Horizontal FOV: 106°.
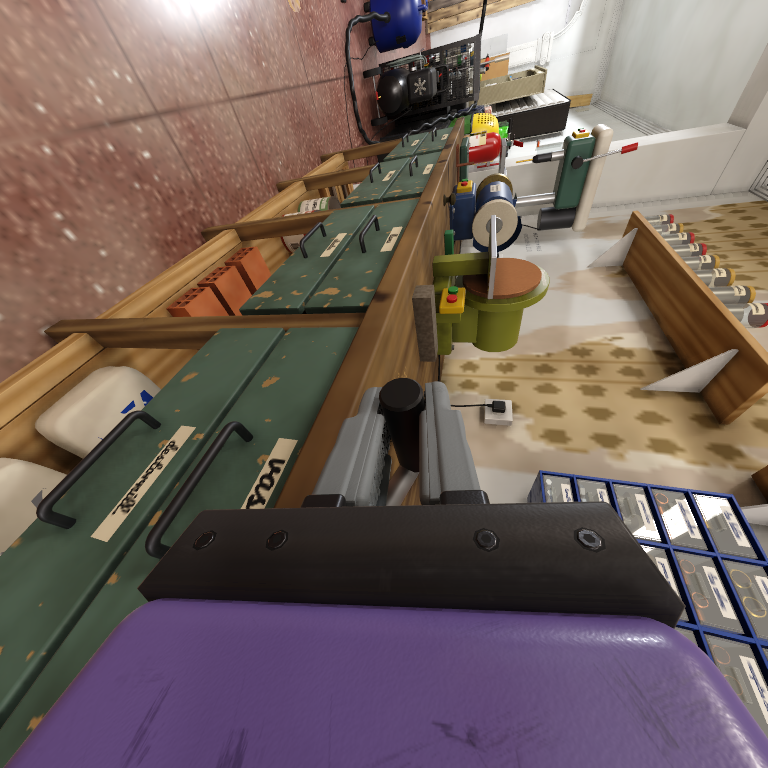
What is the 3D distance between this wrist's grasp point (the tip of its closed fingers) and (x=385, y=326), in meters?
0.25

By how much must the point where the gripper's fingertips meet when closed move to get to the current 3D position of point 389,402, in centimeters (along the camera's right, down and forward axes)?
(-1.0, -0.5, -2.9)

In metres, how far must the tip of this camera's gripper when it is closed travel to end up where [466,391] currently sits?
0.93

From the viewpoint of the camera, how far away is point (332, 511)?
0.07 m

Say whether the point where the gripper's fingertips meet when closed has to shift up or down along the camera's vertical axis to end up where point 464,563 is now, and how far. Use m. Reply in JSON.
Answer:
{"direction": "down", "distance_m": 0.019}

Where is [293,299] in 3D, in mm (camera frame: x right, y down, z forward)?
(-169, -158, 534)

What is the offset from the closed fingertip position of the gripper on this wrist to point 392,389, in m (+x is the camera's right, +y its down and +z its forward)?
(-0.009, -0.010, -0.024)

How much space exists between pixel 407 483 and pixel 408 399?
0.06 metres

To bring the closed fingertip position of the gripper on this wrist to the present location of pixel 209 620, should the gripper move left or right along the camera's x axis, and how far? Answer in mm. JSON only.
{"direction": "left", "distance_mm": 42}

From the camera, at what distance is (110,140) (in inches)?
31.24

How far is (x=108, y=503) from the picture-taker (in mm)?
300

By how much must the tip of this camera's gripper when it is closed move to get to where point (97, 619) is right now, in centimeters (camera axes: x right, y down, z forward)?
(-24.0, 17.5, 7.4)

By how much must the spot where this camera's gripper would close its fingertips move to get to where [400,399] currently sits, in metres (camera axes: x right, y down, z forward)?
(-0.005, -0.006, -0.029)

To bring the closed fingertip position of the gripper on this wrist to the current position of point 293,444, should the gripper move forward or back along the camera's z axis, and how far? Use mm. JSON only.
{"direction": "forward", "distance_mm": 154}

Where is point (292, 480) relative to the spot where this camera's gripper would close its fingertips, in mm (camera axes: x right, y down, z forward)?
(-93, 72, 98)

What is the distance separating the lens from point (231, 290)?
0.93 metres

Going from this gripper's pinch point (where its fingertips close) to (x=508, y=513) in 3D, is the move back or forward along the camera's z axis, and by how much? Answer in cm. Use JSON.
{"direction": "back", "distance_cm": 9.4}

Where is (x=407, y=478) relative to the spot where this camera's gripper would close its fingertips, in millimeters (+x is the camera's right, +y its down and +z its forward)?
(1, 40, 7)
